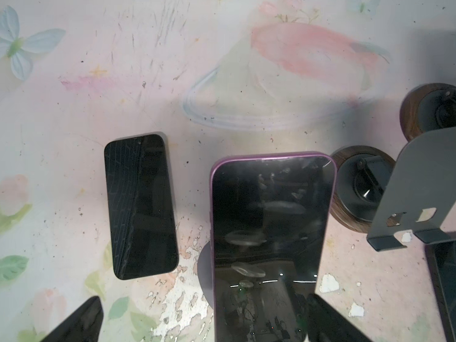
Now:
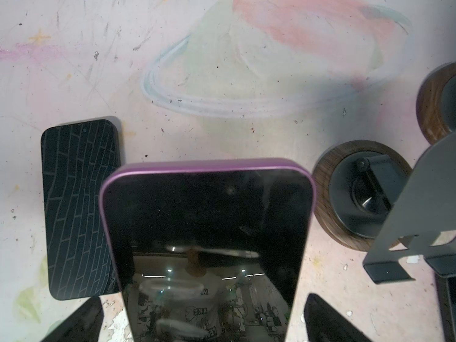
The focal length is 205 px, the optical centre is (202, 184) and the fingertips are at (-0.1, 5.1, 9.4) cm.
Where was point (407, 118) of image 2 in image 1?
[393, 128]
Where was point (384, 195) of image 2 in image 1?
[379, 185]
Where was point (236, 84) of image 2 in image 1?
[257, 104]
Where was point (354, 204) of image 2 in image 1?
[356, 195]
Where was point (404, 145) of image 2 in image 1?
[392, 149]
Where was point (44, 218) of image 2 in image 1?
[108, 214]
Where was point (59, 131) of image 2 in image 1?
[118, 144]
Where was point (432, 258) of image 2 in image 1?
[419, 231]
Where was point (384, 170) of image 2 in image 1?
[378, 167]
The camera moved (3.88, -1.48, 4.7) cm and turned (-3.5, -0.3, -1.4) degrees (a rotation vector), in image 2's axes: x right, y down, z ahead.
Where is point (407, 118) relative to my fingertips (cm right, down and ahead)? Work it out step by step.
Same point in image 1: (393, 128)
Lens distortion: small
Without the rotation = (393, 128) rotated by (3.5, 0.3, 1.4) degrees = (400, 119)
Disparity in x = 400 - 407 = -7 px, too small to triangulate
Depth ≈ 19.8 cm
Right of the camera ≈ 19.8 cm
Down from the camera ≈ -6.0 cm
From the fingertips = (right, down, depth) - fingertips = (19.8, -6.0, 19.8) - (-0.1, 5.1, 9.4) = (19.9, -11.1, 10.4) cm
Between the fingers? no
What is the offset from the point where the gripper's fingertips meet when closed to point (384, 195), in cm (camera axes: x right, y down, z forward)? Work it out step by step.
Same point in image 1: (379, 185)
Lens distortion: small
Without the rotation = (379, 185) rotated by (3.5, 0.3, 1.4) degrees = (381, 177)
Disparity in y = 177 - 195 = -18 px
Pixels from centre = 177 - 184 = -7 px
Depth = (focal length · move down - pixels from centre · move ahead) / disparity = (205 · (-1.48) - (-7) · 4.7) / (-18) = (-303.4 - (-32.9)) / (-18) = -270.5 / (-18) = 15.0 cm
Right of the camera = (x - centre x) · depth / focal length = (384 - 202) · 15.0 / 205 = 13.3 cm
Down from the camera = (y - centre y) · depth / focal length = (195 - 184) · 15.0 / 205 = 0.8 cm
From the fingertips = (right, down, depth) - fingertips = (13.3, 0.8, 15.0) - (-0.1, 5.1, 9.4) = (13.4, -4.3, 5.6) cm
Between the fingers? no
